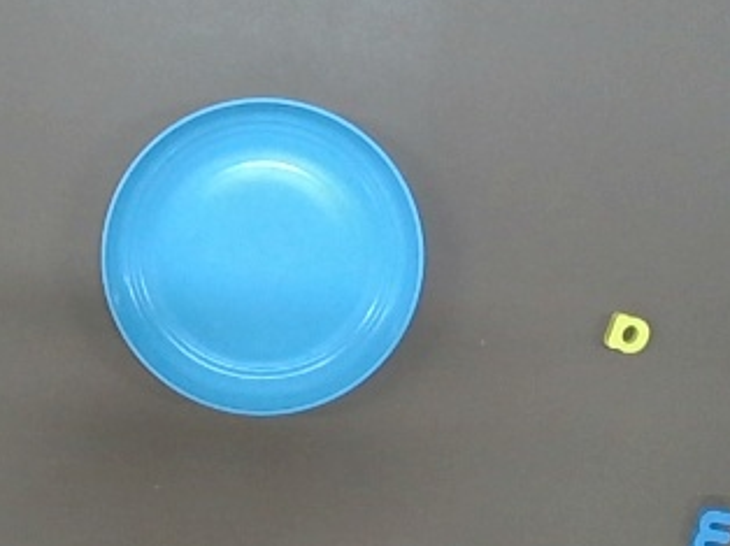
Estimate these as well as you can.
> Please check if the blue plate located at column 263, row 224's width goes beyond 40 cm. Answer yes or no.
No
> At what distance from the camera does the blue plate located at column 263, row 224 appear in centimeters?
57
